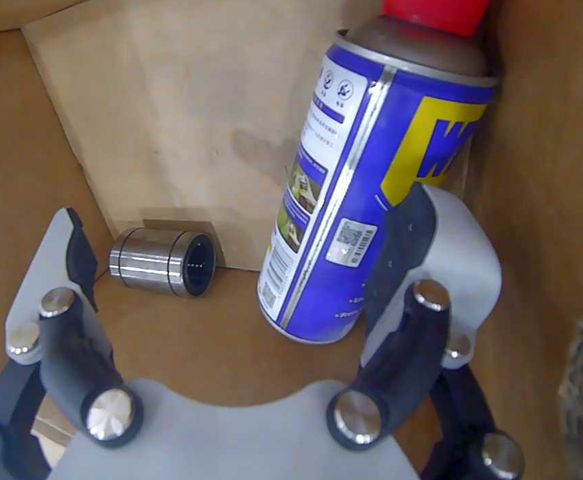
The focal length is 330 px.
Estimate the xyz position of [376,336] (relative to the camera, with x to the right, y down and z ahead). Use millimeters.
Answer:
(21, 25, 90)

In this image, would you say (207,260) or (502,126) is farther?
(207,260)

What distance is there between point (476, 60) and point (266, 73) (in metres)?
0.107

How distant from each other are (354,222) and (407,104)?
52mm

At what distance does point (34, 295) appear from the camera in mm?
79

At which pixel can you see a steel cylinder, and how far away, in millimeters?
(161, 259), 236 millimeters

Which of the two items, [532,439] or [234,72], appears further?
[234,72]

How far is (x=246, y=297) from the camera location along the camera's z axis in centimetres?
25.2

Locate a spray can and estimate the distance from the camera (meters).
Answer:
[367, 172], 0.125 meters

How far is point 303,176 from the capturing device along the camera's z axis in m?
0.144

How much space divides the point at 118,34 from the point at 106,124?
70mm

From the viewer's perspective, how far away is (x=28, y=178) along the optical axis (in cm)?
21.8

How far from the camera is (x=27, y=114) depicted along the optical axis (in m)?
0.206

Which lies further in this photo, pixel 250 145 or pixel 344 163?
pixel 250 145

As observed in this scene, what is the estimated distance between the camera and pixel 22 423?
6.7cm

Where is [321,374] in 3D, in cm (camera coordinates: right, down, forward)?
(1.5, 7.5, 19.6)

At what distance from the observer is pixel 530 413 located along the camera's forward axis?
0.101 m

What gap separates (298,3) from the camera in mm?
148

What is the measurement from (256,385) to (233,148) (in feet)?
0.474
